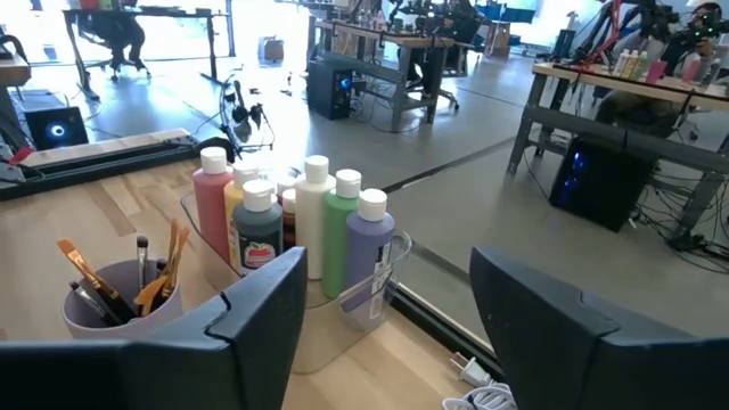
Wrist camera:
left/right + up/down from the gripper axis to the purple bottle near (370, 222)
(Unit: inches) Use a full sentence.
In the gripper's own frame, pointing the fingers straight at the purple bottle near (370, 222) calls for a shift of 0.1 inches to the left and 3.6 inches down.
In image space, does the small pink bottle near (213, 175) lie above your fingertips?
Yep.
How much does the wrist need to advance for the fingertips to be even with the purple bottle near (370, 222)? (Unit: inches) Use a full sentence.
Measured along the approach axis, the fingertips are short of the purple bottle near (370, 222) by 9.4 inches.
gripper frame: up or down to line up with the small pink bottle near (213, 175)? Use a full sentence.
For pointing at the small pink bottle near (213, 175), the required vertical shift in the end effector's frame is down.
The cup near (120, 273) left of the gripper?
Yep.
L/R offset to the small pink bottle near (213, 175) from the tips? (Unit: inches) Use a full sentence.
The TCP must translate sideways to align with the small pink bottle near (213, 175), by 7.1 inches to the left.
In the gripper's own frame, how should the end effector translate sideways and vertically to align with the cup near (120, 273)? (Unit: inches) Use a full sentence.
The in-plane displacement from the gripper axis to the cup near (120, 273) amounts to 8.4 inches to the left and 4.2 inches down.
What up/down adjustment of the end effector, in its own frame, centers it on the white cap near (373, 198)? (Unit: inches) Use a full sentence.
The up/down offset of the white cap near (373, 198) from the tool axis, in the gripper's frame, is 2.6 inches down.
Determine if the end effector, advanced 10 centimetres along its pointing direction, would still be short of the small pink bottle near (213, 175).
Yep.
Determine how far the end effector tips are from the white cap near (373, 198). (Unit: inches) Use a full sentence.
The white cap near (373, 198) is located 9.9 inches from the end effector's fingertips.
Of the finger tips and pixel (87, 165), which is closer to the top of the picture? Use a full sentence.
Pixel (87, 165) is nearer the top of the picture than the finger tips.
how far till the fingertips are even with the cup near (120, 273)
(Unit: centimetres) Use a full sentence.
Along the gripper's pointing direction, the cup near (120, 273) lies ahead of the fingertips by 17.0 centimetres.
